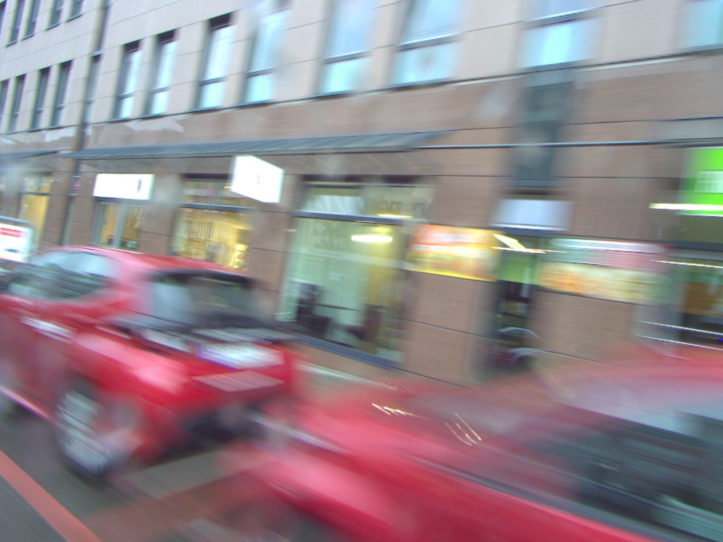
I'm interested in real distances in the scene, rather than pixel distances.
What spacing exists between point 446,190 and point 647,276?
8.58 feet

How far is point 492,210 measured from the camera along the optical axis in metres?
5.71

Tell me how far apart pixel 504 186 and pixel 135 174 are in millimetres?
8955

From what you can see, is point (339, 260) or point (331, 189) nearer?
point (331, 189)

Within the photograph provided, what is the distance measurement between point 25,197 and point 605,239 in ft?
57.4

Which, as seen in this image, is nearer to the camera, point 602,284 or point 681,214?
point 602,284

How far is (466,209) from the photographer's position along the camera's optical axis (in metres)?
5.87

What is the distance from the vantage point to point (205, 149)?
318 inches

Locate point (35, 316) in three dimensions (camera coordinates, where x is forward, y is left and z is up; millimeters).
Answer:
(3568, 2548, -343)

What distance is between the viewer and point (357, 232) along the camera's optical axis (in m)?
8.83

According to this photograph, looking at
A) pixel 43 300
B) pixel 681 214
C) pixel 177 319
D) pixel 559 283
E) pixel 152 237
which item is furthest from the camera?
pixel 152 237

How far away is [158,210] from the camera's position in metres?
10.1

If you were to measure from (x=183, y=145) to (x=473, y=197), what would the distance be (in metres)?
6.61

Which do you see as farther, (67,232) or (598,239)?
(67,232)

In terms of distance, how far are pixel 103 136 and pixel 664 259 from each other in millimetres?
12861

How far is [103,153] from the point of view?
10506 mm

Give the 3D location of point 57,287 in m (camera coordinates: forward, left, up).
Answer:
(3.59, 2.39, -0.13)

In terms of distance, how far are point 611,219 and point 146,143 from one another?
10.1 meters

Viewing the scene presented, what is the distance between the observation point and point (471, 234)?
5811 mm

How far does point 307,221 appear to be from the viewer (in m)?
8.75

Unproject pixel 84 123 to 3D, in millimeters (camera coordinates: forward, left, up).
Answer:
(13017, 7837, 4016)

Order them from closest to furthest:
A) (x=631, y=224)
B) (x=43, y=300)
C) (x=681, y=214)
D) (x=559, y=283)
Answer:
1. (x=43, y=300)
2. (x=631, y=224)
3. (x=559, y=283)
4. (x=681, y=214)

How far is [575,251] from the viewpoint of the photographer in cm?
505
